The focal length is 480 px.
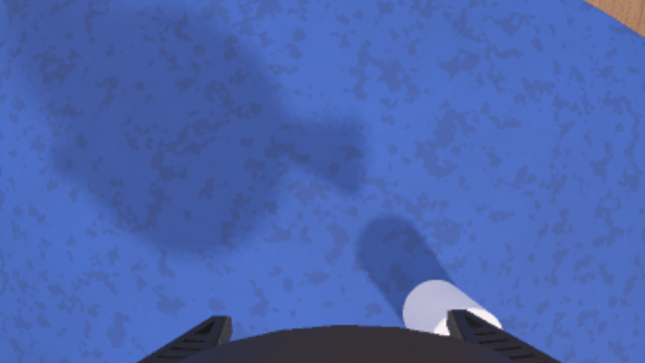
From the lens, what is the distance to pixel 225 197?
0.19 m

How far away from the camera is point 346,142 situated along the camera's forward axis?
0.632 feet

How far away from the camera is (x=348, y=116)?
0.631 ft

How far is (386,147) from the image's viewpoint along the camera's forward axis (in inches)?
7.59

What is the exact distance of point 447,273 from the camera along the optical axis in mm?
193

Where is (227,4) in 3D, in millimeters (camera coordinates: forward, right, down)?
(191, -40, -74)

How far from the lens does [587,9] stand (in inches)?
7.65

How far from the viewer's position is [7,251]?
0.19 meters

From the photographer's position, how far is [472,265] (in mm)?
194

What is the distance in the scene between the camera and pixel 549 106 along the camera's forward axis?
194mm

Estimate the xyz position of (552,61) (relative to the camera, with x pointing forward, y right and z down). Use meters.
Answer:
(0.194, 0.102, -0.054)
